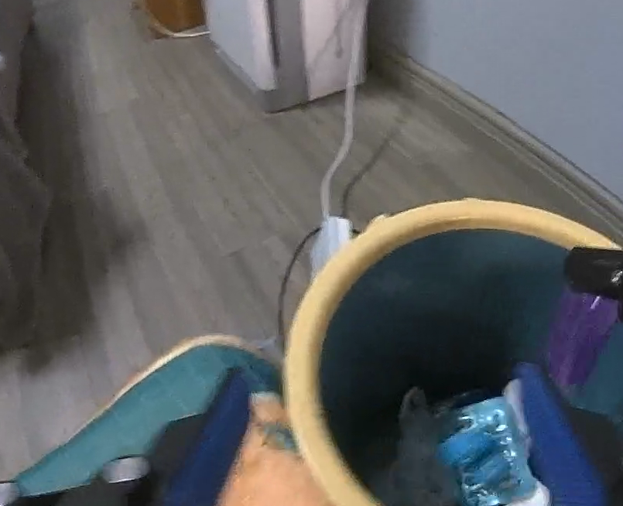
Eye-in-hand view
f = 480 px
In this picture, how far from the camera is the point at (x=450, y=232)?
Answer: 0.324 metres
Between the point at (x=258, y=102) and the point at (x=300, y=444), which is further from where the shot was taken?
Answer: the point at (x=258, y=102)
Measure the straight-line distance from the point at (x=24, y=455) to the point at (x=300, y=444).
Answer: 0.485 metres
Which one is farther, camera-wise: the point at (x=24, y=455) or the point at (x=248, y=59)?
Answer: the point at (x=248, y=59)
